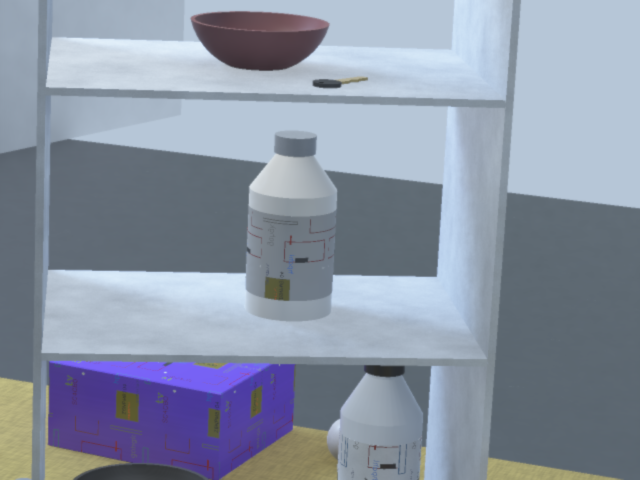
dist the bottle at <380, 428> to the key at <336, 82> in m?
around 0.27 m
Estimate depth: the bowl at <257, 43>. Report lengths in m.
around 1.40 m
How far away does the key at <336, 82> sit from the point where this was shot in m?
around 1.37 m
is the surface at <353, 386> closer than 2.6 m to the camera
no
